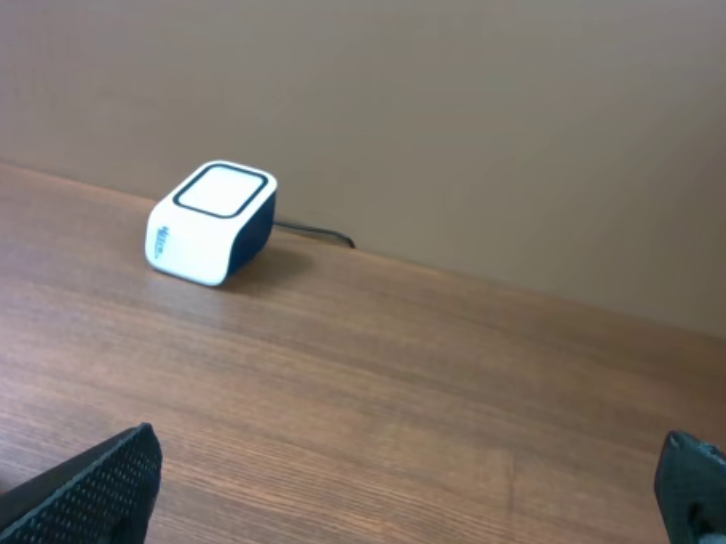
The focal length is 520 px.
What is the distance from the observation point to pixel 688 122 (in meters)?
0.508

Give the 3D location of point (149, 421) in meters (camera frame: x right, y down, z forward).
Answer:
(-0.138, 0.098, 0.351)

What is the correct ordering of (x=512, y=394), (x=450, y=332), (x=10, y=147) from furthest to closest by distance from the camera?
(x=10, y=147), (x=450, y=332), (x=512, y=394)

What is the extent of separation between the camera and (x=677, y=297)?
23.20 inches

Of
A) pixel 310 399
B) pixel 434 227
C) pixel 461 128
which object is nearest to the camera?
pixel 310 399

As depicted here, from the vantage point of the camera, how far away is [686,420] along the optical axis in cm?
44.0

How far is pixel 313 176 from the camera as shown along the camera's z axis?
631 mm

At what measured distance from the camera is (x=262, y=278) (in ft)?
1.802

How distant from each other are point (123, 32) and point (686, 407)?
28.19 inches

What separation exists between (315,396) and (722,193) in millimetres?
482

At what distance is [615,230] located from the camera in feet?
1.882

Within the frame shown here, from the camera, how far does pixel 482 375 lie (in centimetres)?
45.3

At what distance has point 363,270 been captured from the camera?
23.72 inches

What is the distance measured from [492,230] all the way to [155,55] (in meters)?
0.440

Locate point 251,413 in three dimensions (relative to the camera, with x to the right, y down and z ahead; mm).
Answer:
(-77, 99, 372)

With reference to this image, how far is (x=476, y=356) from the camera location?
0.481 m

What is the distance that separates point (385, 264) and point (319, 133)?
0.564 feet

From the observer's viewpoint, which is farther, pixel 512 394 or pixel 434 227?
pixel 434 227

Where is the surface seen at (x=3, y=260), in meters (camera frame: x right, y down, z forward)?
(-0.327, -0.010, 0.500)

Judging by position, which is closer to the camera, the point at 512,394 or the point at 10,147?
the point at 512,394

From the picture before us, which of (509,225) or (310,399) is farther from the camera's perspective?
(509,225)

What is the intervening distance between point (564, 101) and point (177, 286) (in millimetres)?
435

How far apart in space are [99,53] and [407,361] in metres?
0.510
